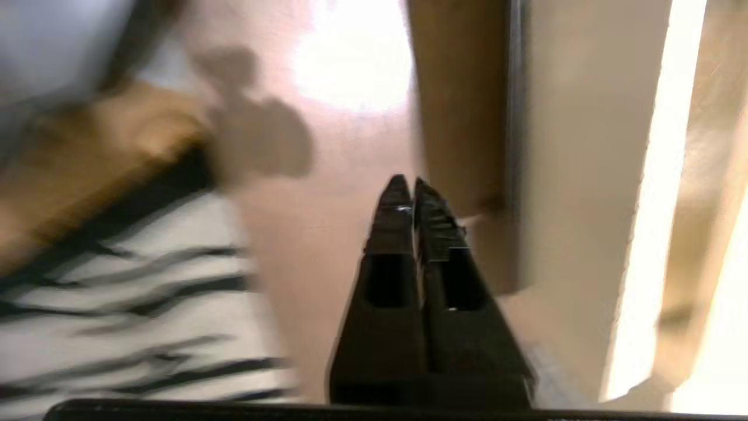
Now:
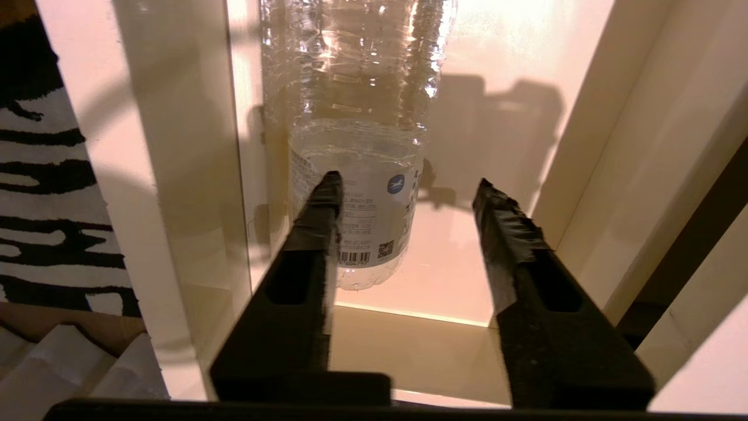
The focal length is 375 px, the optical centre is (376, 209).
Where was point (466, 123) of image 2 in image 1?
[556, 125]
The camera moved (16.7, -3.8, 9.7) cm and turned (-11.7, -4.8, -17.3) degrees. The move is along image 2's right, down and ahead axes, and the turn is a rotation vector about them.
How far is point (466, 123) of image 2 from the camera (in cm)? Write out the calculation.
Same point in image 1: (556, 125)
Lens distortion: small
Without the rotation = (556, 125) rotated by (11.7, 4.8, 17.3) degrees = (639, 105)
Parallax in x = 639 − 466 = 173 px
Pixels from centre = 639 − 376 = 263 px
Depth = (focal length × move right − pixels from centre × move ahead) ÷ parallax = (375 × 16.7 − 263 × 9.7) ÷ 173 = (6262.5 − 2551.1) ÷ 173 = 3711.4 ÷ 173 = 21.5 cm
